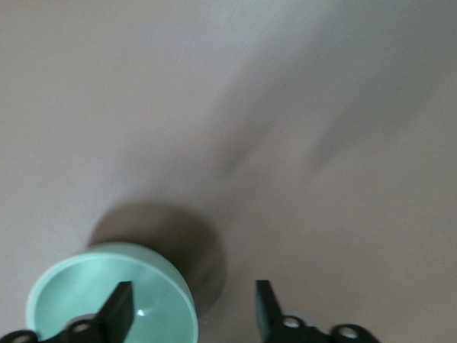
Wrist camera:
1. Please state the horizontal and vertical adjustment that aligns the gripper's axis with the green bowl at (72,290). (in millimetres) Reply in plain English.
In the gripper's own frame, pointing the fingers straight at the green bowl at (72,290) calls for a shift of 114 mm left and 47 mm down.
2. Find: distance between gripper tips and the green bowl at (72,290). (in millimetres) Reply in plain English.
The straight-line distance between the gripper tips and the green bowl at (72,290) is 155 mm.
